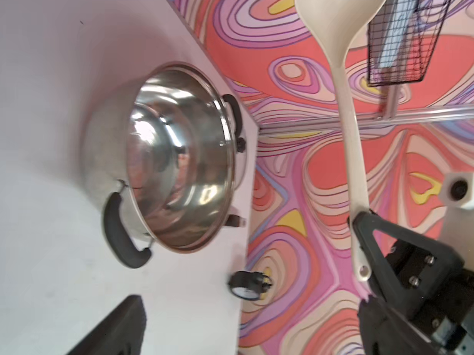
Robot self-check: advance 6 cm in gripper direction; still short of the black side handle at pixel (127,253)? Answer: Yep.
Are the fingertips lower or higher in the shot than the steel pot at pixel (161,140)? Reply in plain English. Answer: The fingertips are lower in the shot.
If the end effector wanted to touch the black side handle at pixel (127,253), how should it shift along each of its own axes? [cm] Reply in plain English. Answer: Measured from the fingertips in the gripper's frame, the black side handle at pixel (127,253) lies 13.0 cm to the left, 10.9 cm down and 13.7 cm forward.
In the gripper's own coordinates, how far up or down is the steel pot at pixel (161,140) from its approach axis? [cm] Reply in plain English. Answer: The gripper's vertical error to the steel pot at pixel (161,140), expressed in its own frame, is 8.9 cm down.
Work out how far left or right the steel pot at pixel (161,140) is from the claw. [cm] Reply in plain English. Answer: The sideways correction needed to align the end effector with the steel pot is 17.1 cm to the left.
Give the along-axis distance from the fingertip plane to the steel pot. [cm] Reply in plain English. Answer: The along-axis distance from the fingertips to the steel pot works out to 38.5 cm.
